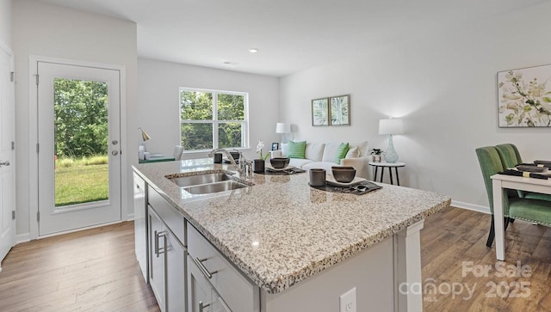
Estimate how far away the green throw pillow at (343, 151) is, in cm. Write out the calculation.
Opposite edges: (347, 142), (337, 163)
True size ≈ 43.1 cm
Size in pixels = √((347 − 337)² + (163 − 142)²) = 23 px
Focal length ≈ 260 px
Distance = focal length × true size ÷ size in pixels = 260 × 43.1 ÷ 23 = 487.2 cm
